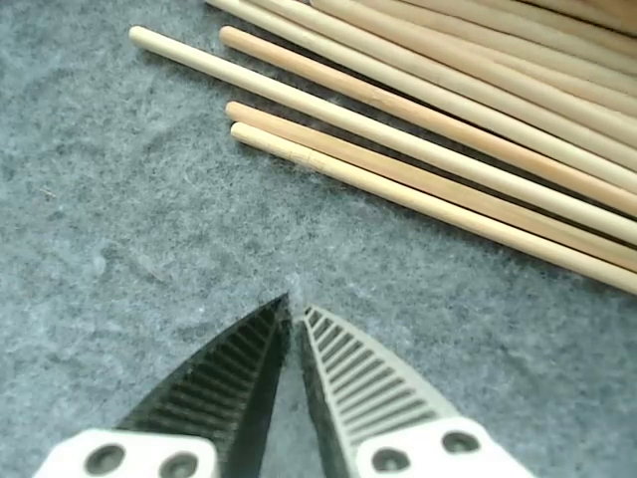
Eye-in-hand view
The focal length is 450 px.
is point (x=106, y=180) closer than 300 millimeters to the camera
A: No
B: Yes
B
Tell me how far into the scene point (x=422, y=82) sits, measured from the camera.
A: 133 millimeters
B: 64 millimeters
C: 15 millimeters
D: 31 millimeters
A
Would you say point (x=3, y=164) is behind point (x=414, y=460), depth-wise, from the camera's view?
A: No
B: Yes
B
